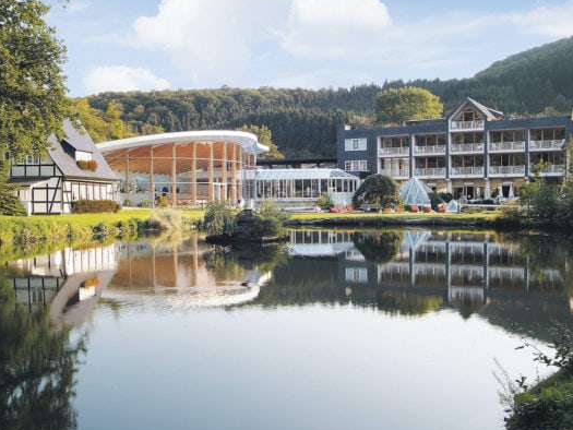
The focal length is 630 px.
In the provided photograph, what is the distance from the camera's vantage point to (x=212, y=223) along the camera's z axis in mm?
24573

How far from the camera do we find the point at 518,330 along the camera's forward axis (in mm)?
9111

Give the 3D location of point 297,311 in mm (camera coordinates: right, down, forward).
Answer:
(180, 1626, 10658)

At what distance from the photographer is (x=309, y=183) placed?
165 ft

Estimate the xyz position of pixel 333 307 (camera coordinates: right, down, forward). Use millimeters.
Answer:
(814, 1608, 11067)

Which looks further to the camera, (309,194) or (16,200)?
(309,194)

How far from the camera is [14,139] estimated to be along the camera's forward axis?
73.6 feet

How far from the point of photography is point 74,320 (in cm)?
975

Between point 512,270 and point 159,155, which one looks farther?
point 159,155

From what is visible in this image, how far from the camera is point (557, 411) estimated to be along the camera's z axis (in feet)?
15.7

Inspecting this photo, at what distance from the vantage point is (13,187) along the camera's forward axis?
2832 centimetres

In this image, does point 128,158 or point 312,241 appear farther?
point 128,158

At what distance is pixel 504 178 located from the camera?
50.2 meters

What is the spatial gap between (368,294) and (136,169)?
39456 mm

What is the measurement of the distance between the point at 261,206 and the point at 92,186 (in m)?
15.9

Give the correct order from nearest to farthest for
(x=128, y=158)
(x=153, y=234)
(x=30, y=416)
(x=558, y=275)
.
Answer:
(x=30, y=416) < (x=558, y=275) < (x=153, y=234) < (x=128, y=158)

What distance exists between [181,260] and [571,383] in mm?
13922

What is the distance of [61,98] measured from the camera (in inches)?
903

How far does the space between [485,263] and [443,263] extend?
1.06 meters

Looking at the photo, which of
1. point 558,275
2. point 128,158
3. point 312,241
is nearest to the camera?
point 558,275

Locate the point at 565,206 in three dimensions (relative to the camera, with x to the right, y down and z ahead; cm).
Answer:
(1219, -36, 2818)

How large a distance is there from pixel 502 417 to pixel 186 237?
22.3 metres

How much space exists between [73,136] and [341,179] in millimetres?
21678
